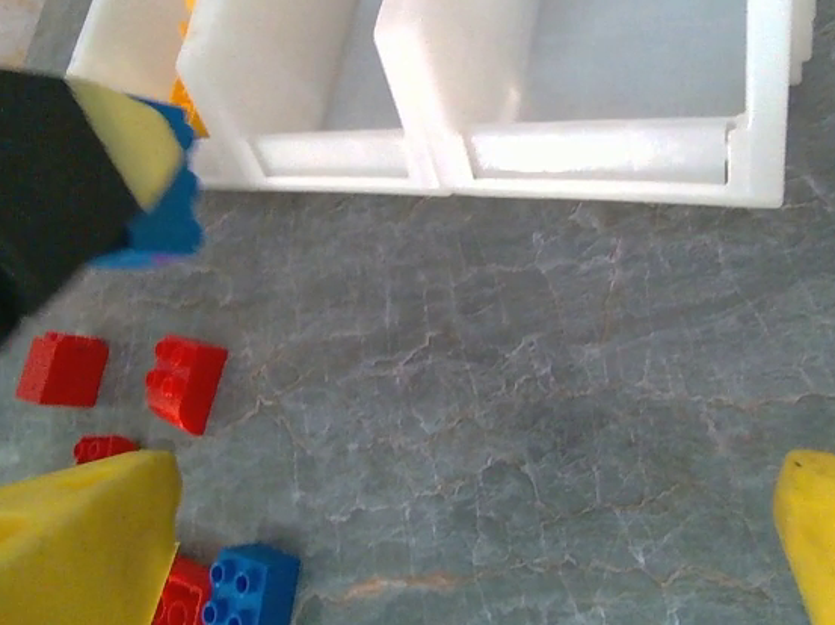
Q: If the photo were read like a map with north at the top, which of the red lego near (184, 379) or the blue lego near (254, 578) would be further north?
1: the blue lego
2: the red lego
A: 2
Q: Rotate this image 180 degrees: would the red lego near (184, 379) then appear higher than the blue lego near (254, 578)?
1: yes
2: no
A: 2
